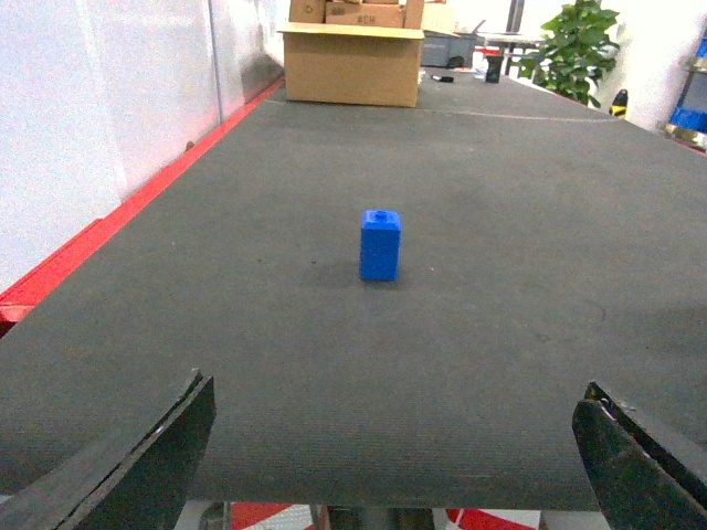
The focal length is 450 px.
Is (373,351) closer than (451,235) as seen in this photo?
Yes

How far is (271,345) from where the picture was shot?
440mm

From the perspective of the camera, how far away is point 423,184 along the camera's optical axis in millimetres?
881

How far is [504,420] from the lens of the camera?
37.6 centimetres

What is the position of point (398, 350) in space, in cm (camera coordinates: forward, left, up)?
(44.1, -3.6, -7.3)

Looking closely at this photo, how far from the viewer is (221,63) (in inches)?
50.63

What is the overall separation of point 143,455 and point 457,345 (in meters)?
0.40

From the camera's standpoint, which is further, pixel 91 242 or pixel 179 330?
pixel 91 242

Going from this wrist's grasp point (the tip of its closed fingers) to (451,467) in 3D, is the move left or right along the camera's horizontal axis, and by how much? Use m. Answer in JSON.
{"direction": "right", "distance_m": 0.061}

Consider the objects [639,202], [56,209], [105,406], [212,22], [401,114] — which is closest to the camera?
[105,406]

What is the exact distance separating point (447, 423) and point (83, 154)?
623 millimetres

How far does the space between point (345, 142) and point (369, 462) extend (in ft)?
3.02

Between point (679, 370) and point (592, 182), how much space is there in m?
0.62

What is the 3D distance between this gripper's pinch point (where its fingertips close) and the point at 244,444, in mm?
291

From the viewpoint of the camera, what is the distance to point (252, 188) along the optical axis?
0.82m

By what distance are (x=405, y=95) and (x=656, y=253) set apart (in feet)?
3.78

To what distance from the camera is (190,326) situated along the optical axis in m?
0.46

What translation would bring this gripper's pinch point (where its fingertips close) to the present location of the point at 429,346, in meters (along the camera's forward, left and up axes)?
(0.348, -0.059, -0.047)

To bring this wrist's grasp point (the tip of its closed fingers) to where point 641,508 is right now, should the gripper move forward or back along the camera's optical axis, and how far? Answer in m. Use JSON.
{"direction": "back", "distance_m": 0.022}

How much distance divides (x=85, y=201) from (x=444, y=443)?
0.61m

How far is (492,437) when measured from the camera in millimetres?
364

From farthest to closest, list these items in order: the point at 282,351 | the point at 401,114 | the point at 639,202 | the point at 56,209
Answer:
the point at 401,114 > the point at 639,202 > the point at 56,209 > the point at 282,351

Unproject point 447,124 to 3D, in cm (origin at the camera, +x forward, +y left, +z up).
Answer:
(140.3, -27.1, 48.0)

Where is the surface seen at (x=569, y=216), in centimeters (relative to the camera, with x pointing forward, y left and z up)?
(77.0, -35.9, 10.3)

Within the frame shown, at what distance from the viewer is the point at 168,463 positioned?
0.07m

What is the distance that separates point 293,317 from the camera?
1.570 ft

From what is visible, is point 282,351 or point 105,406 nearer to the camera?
point 105,406
